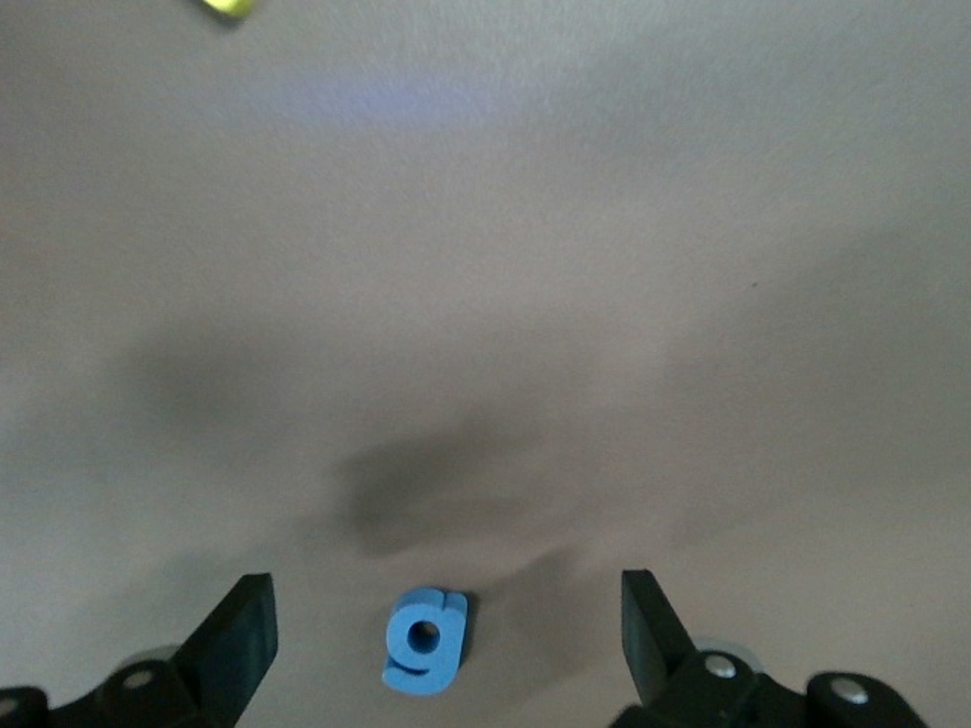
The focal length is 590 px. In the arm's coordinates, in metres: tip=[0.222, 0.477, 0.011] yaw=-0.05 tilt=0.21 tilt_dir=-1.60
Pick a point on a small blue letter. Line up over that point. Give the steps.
Small blue letter: at (427, 628)
Going straight down, the gripper lands at: (452, 547)
Offset right in the picture ≈ -0.009 m
Offset up in the picture ≈ -0.027 m
Picture right, in the arm's axes = (cos(yaw), sin(yaw)) = (cos(-0.05), sin(-0.05)) = (0.999, -0.050)
Picture up, in the arm's axes = (-sin(yaw), cos(yaw)) = (0.050, 0.999)
Move = offset right × picture right + offset up × picture up = -0.009 × (0.999, -0.050) + (-0.027) × (0.050, 0.999) = (-0.010, -0.027) m
New position = tip + move = (0.222, 0.477) + (-0.010, -0.027) = (0.212, 0.450) m
Length of the move = √((-0.010)² + (-0.027)²) = 0.029 m
Lined up already (within 0.02 m)? 0.029 ≥ 0.02, so no
